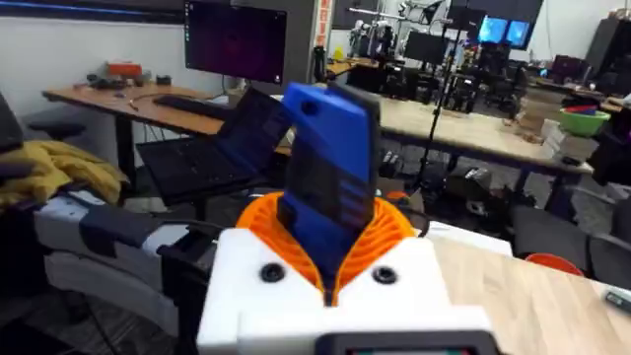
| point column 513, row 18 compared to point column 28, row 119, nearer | point column 28, row 119 |
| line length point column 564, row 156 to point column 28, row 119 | 264 cm |
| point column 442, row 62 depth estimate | 433 cm |
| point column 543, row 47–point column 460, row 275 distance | 665 cm |
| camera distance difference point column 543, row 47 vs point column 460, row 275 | 523 cm |
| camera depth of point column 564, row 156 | 183 cm |
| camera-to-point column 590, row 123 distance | 174 cm |
